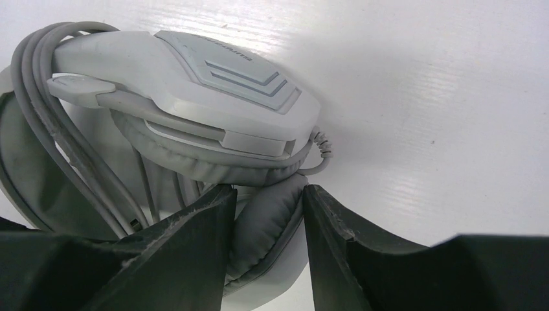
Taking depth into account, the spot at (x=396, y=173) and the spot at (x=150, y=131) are nineteen centimetres apart.
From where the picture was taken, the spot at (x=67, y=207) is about nineteen centimetres away.
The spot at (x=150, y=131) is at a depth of eleven centimetres.
